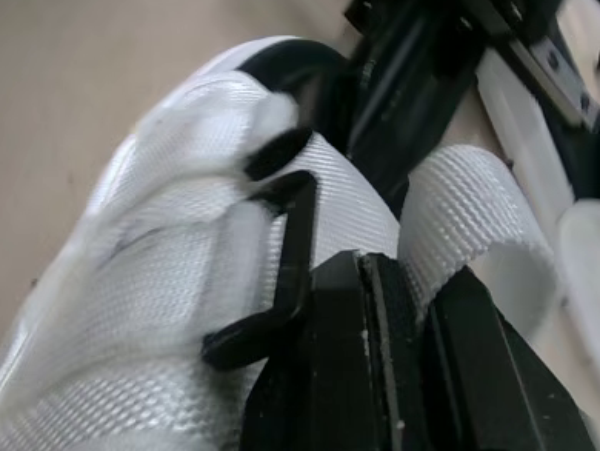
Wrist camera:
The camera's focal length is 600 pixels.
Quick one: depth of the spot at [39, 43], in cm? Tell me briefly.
Seen from the camera, the spot at [39, 43] lies at a depth of 12.5 centimetres.
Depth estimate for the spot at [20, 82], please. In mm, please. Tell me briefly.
The spot at [20, 82] sits 121 millimetres from the camera.
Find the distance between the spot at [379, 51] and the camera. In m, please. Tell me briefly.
From where the picture was taken, the spot at [379, 51] is about 0.159 metres away.
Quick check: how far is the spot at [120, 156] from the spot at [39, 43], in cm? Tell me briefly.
A string stretched from the spot at [120, 156] to the spot at [39, 43] would measure 2.8 centimetres.
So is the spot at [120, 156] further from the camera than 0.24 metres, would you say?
No.
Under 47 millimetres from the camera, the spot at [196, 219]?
No.
